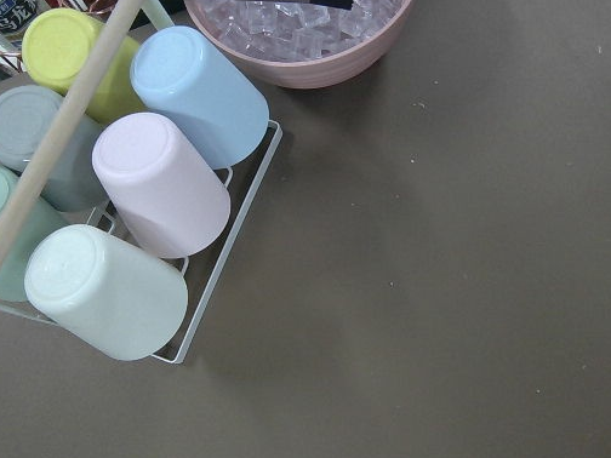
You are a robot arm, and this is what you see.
<question>Say the depth of the point at [169, 107]. Reply in plain English.</question>
<answer>Close to 14.3 inches.</answer>
<question>Based on this photo, what's the distance between the point at [223, 102] and the point at [169, 107]? Reply in plain English.</question>
<answer>Around 1.4 inches, point to point.</answer>
<question>The point at [223, 102] and the point at [524, 63]: how much farther off is the second one? Reply in plain English.</question>
<answer>Looks like 4.6 inches.</answer>
<question>camera to the point at [575, 318] distance pls
Reply in plain English.</question>
<answer>The point at [575, 318] sits about 16.9 inches away.</answer>
<question>What's the camera's distance to the point at [515, 275]? Reply in plain English.</question>
<answer>About 17.5 inches.</answer>
<question>Give the depth of the point at [353, 217] relative to the camera. Reply in plain English.</question>
<answer>Maybe 18.9 inches.</answer>
